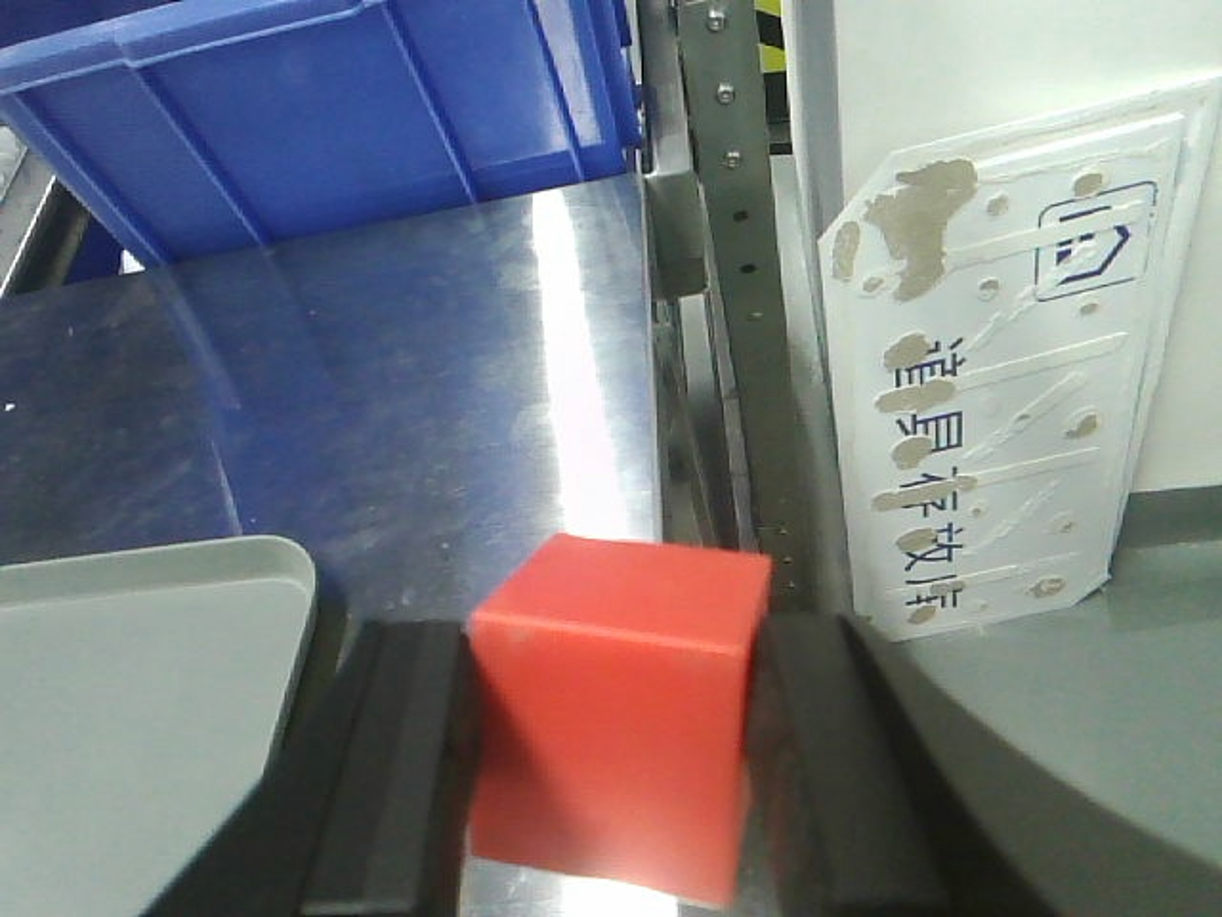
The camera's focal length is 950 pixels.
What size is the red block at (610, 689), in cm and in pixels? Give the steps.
Actual span ≈ 4.3 cm
Endpoints: (592, 875), (625, 542)
Span in pixels = √((625 − 592)² + (875 − 542)²) = 335 px
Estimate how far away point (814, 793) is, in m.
0.088
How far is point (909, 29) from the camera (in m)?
0.702
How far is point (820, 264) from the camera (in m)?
0.796
